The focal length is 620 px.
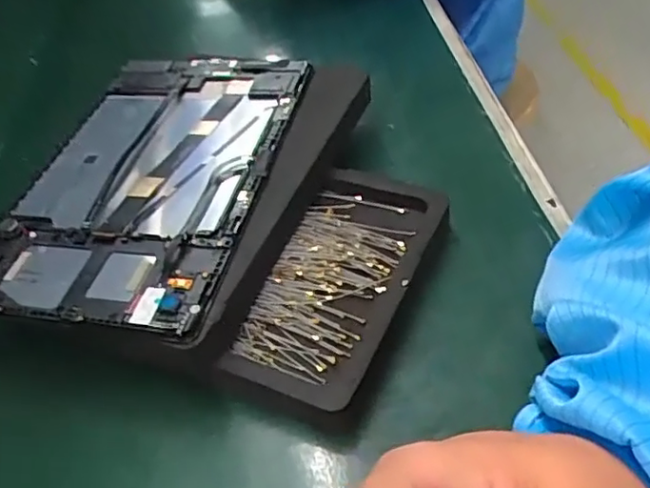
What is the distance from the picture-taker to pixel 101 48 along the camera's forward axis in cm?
75.8

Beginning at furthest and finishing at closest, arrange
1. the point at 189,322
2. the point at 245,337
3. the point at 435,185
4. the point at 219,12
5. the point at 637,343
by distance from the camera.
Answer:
the point at 219,12 → the point at 435,185 → the point at 245,337 → the point at 189,322 → the point at 637,343

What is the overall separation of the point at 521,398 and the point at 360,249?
0.114 meters

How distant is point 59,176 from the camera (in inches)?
14.70

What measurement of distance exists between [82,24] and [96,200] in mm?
473

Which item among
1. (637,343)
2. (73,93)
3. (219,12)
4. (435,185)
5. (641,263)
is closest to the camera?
(637,343)

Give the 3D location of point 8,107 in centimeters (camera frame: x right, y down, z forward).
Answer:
(-44.6, -19.2, 85.4)

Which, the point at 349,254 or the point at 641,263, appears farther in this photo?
the point at 349,254

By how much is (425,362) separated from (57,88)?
717mm

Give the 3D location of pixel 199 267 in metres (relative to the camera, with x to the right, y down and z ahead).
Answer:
(-0.063, 0.012, 0.306)

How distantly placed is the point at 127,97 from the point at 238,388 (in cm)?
24.7

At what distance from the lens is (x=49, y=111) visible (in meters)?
0.864

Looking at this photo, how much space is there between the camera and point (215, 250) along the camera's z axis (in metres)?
0.312

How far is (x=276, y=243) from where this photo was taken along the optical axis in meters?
0.340

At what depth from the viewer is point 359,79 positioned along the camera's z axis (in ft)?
1.380

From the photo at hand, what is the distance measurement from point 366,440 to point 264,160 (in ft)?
0.543

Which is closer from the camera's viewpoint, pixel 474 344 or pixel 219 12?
pixel 474 344

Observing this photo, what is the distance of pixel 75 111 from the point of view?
2.849 ft

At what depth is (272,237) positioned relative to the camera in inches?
13.25

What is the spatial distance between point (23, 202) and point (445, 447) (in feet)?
0.971

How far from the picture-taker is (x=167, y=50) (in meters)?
0.754

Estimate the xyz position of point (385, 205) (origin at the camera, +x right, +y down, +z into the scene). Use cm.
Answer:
(3.7, -2.3, 37.5)

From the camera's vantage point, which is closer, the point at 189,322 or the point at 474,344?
the point at 189,322
